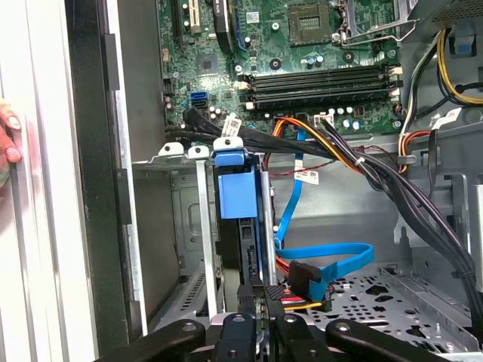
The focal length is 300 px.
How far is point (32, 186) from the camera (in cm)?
35.3
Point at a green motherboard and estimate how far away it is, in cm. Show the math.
Location: (282, 37)
Endpoints: (163, 67), (379, 67)
Apparent span = 379 − 163 = 216 px
True span ≈ 22.3 cm
Depth = focal length × true span / apparent span = 300 × 22.3 / 216 = 31.0 cm
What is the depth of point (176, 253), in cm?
32.4
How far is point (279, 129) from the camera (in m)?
0.278
